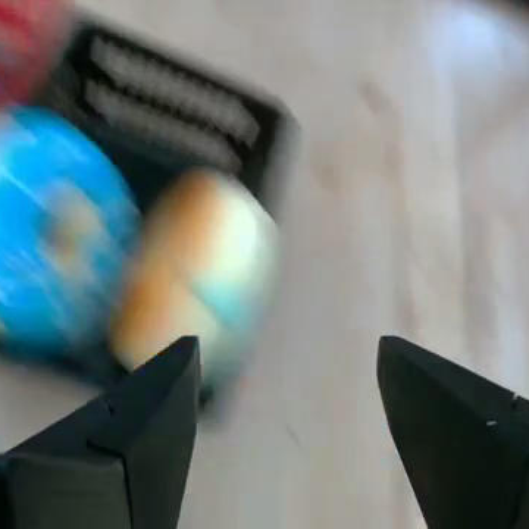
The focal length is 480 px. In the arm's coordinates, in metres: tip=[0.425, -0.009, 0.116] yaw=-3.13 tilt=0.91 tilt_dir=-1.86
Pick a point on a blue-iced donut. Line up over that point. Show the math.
Blue-iced donut: at (34, 241)
Spot straight below the gripper: (173, 436)
Gap right in the image ~ -0.063 m
Gap up in the image ~ 0.045 m
Image right, in the arm's axes = (cos(yaw), sin(yaw)) = (cos(-3.13), sin(-3.13)) = (-1.000, -0.012)
Image up, in the arm's axes = (-sin(yaw), cos(yaw)) = (0.012, -1.000)
Move = gap right * image right + gap up * image up = -0.063 * (-1.000, -0.012) + 0.045 * (0.012, -1.000) = (0.064, -0.044) m
Target = tip + move = (0.425, -0.009) + (0.064, -0.044) = (0.489, -0.053) m
Distance to move = sqrt(0.064**2 + (-0.044)**2) = 0.078 m
Lined up already (within 0.02 m)? 0.078 >= 0.02, so no
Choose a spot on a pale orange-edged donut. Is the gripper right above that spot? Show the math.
Pale orange-edged donut: at (196, 279)
Spot straight below the gripper: (173, 436)
Gap right in the image ~ -0.012 m (as if seen from straight overhead; perspective puts the point's pixel right of the landing spot)
Gap up in the image ~ 0.038 m
Image right, in the arm's axes = (cos(yaw), sin(yaw)) = (cos(-3.13), sin(-3.13)) = (-1.000, -0.012)
Image up, in the arm's axes = (-sin(yaw), cos(yaw)) = (0.012, -1.000)
Move = gap right * image right + gap up * image up = -0.012 * (-1.000, -0.012) + 0.038 * (0.012, -1.000) = (0.012, -0.038) m
Target = tip + move = (0.425, -0.009) + (0.012, -0.038) = (0.437, -0.047) m
Distance to move = sqrt(0.012**2 + (-0.038)**2) = 0.040 m
Lined up (within 0.02 m)? 0.040 >= 0.02, so no
